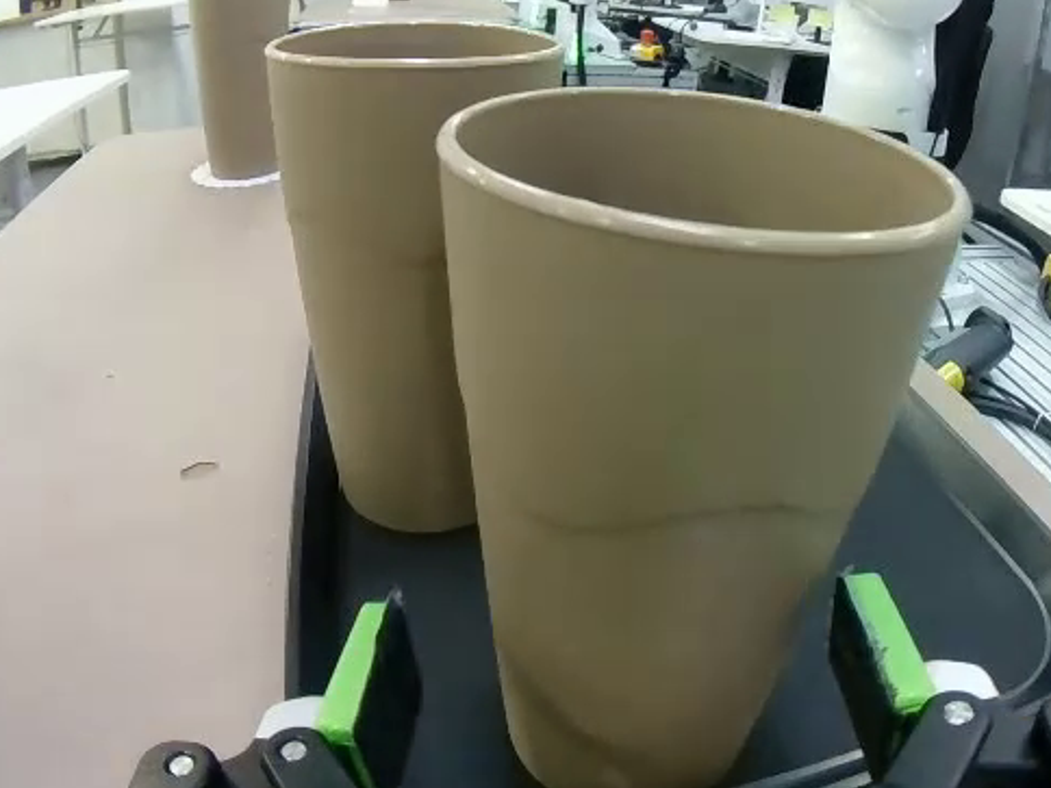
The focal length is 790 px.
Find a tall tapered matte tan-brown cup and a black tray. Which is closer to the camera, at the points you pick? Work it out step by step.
Tall tapered matte tan-brown cup: pixel (698, 281), depth ~ 9.1 cm
Black tray: pixel (995, 595), depth ~ 25.1 cm
Comparison: 9.1 < 25.1
Answer: tall tapered matte tan-brown cup
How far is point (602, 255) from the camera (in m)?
0.091
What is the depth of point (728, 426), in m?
0.103
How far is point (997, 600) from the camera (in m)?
0.249
